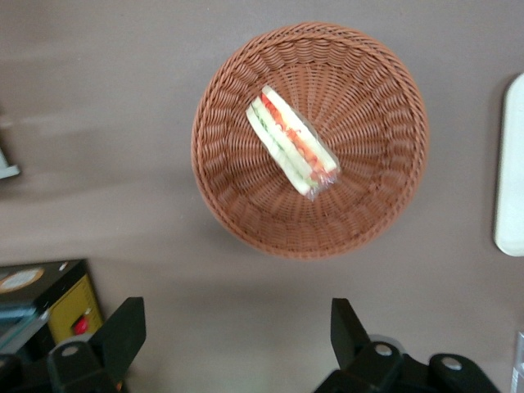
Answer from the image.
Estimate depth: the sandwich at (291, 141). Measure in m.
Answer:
0.352
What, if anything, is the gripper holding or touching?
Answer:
The gripper isn't holding anything.
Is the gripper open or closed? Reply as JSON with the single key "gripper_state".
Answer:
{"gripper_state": "open"}
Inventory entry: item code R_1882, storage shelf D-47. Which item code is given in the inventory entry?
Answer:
The item code is R_1882.
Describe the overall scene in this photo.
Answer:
A round, reddish-brown woven basket sits on a plain grey surface with a wrapped sandwich inside it. A black and yellow box-like object is partly visible at the lower left, and a white object with rounded corners is cut off at the right edge. Two black gripper fingers reach in from the bottom of the view.
